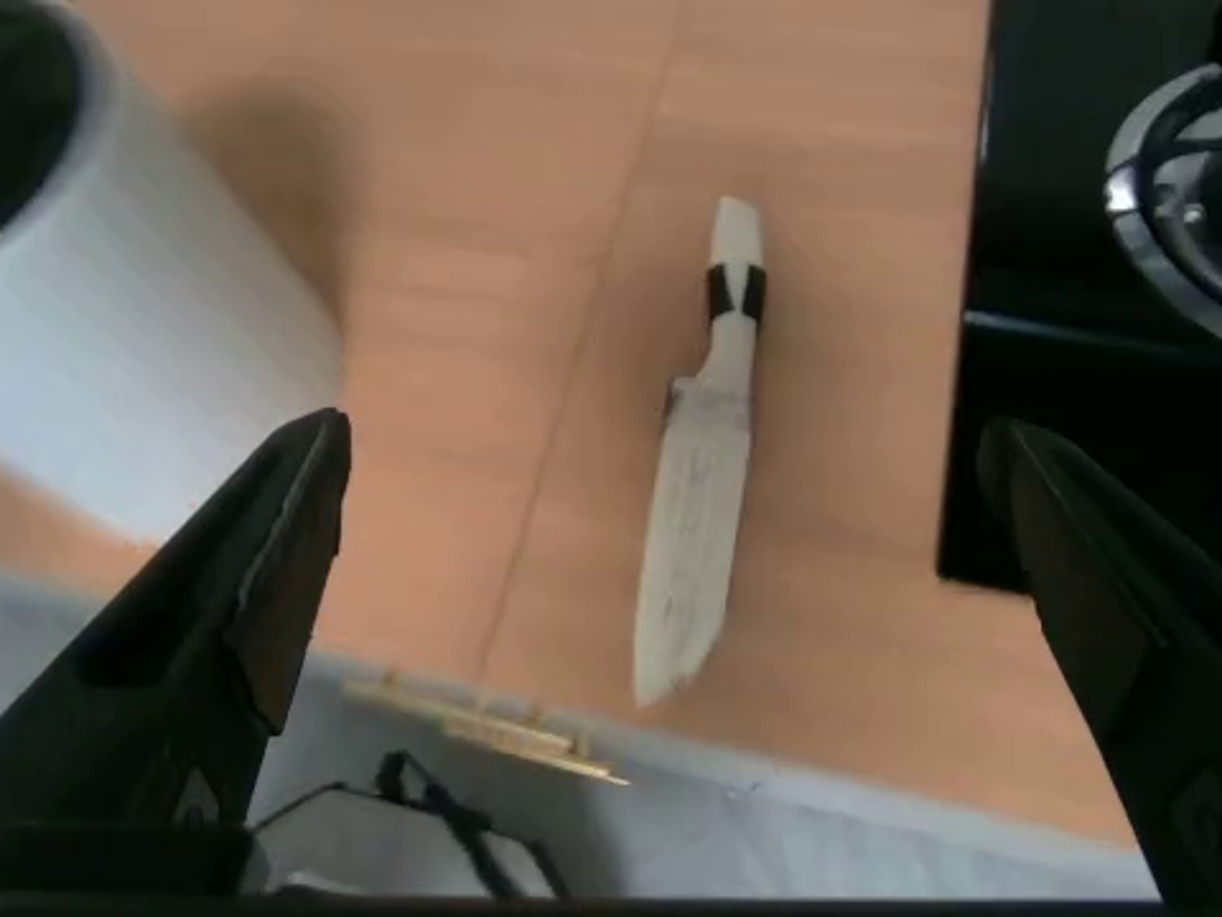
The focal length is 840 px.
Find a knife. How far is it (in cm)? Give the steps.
Position in the image: (706, 485)
Edge pixels: (661, 448), (749, 462)
Size in pixels = √((749 - 661)² + (462 - 448)²) = 89 px
Physical size ≈ 4.3 cm
Depth = focal length · physical size / size in pixels = 840 · 4.3 / 89 = 40.6 cm
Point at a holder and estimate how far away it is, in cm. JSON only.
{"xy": [29, 281], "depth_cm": 27.5}
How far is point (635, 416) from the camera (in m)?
0.44
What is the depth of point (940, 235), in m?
0.46
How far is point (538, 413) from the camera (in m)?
0.44
